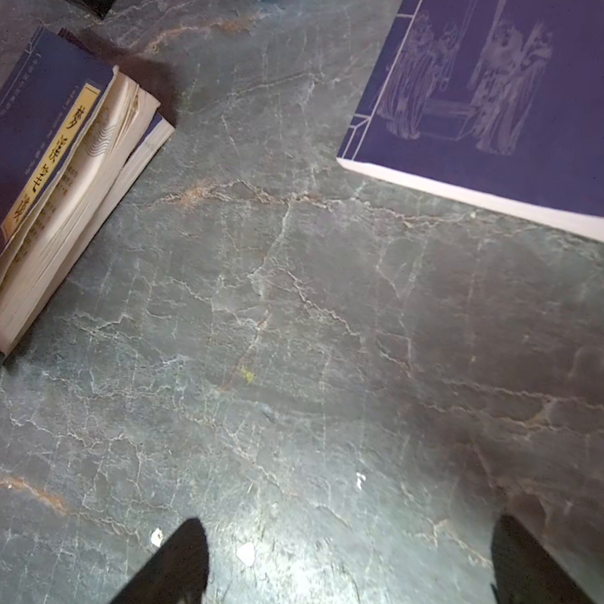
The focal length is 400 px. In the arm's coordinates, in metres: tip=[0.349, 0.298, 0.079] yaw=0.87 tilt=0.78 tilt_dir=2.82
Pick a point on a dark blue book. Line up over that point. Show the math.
Dark blue book: at (6, 172)
Spot straight below the gripper: (406, 500)
Offset right in the picture ≈ -0.243 m
Offset up in the picture ≈ 0.167 m
Picture right, in the arm's axes = (cos(yaw), sin(yaw)) = (cos(0.87), sin(0.87)) = (0.645, 0.764)
Picture up, in the arm's axes = (-sin(yaw), cos(yaw)) = (-0.764, 0.645)
Move = offset right * picture right + offset up * picture up = -0.243 * (0.645, 0.764) + 0.167 * (-0.764, 0.645) = (-0.284, -0.078) m
Goal = tip + move = (0.349, 0.298) + (-0.284, -0.078) = (0.065, 0.220) m
Distance to move = sqrt((-0.284)^2 + (-0.078)^2) = 0.295 m
Lined up before the move (within 0.02 m)? 0.295 >= 0.02, so no
